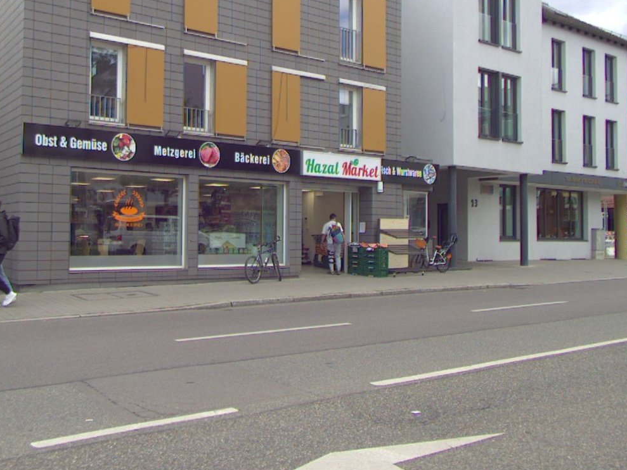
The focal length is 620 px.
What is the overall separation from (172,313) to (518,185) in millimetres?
18276

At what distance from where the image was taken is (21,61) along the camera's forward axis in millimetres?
12183

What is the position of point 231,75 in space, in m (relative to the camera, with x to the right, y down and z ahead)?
(-2.09, -3.91, 15.70)

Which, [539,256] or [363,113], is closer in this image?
[363,113]

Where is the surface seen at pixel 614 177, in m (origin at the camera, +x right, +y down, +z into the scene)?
(13.81, -2.65, 32.09)

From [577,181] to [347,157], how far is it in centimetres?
1597

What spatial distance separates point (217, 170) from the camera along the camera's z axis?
1555 centimetres

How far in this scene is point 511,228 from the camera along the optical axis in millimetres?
29207

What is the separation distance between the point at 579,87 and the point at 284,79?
2097 cm

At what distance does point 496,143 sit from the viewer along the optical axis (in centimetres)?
2346

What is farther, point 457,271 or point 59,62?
point 457,271

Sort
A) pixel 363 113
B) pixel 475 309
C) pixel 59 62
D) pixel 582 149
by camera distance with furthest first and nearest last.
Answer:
pixel 582 149 → pixel 363 113 → pixel 59 62 → pixel 475 309

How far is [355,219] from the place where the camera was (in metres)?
19.5

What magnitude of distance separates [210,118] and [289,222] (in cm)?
357

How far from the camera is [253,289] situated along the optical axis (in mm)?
13083

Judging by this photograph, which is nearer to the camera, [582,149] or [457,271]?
[457,271]

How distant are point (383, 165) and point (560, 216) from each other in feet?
59.4

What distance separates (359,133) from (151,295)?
905cm

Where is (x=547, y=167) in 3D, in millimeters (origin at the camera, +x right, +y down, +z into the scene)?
(9814, -2837, 28868)

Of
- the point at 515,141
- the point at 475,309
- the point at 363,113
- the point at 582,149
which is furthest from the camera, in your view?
the point at 582,149

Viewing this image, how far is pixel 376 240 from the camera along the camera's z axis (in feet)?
60.8

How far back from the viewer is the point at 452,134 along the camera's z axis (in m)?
21.8

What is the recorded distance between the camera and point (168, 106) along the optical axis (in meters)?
14.6
